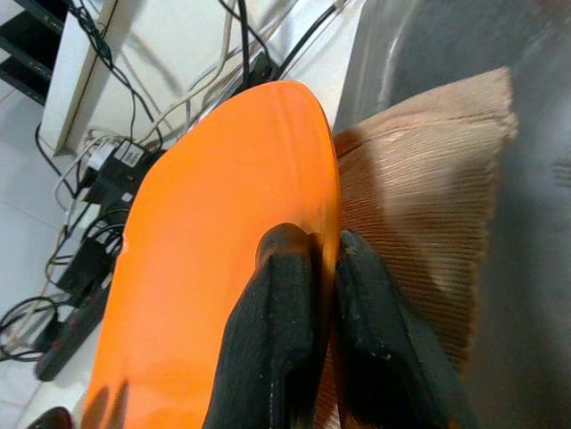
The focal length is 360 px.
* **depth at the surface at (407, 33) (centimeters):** 23
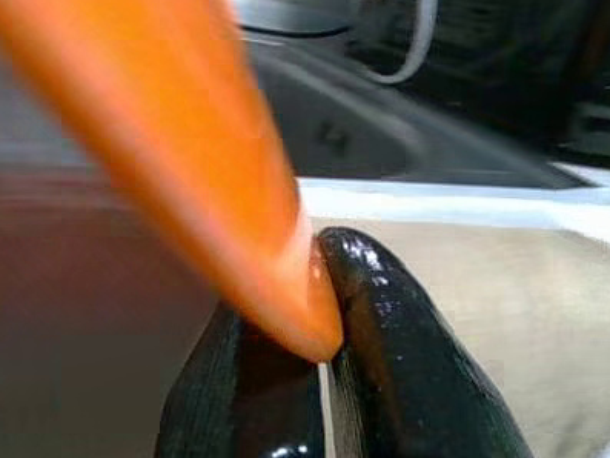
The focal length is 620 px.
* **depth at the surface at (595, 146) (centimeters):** 40
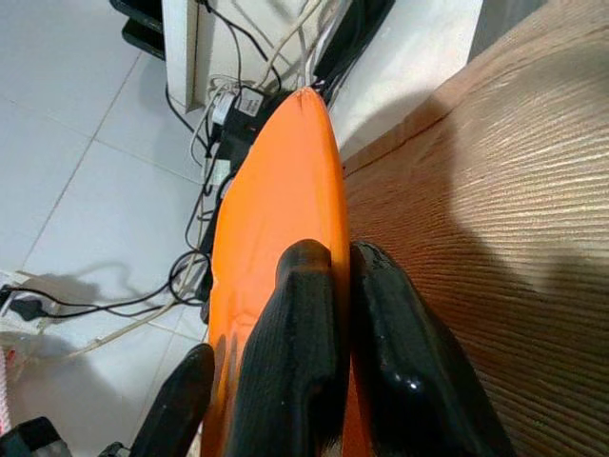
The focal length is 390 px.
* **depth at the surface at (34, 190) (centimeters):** 72
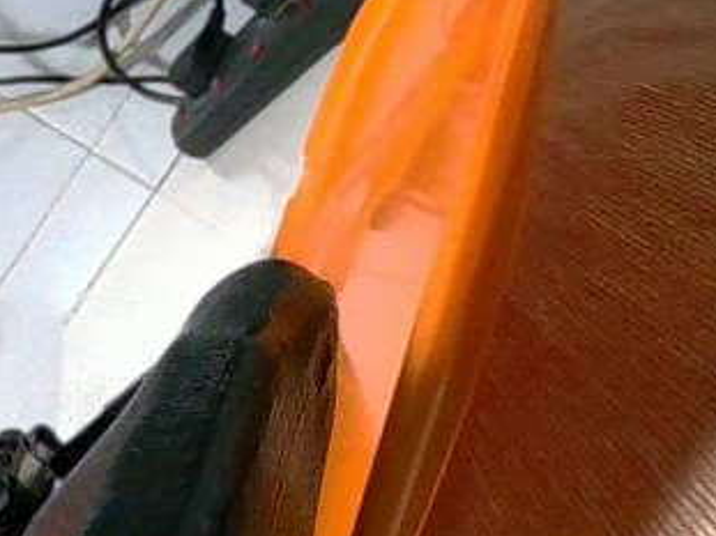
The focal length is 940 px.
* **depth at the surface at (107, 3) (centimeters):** 70
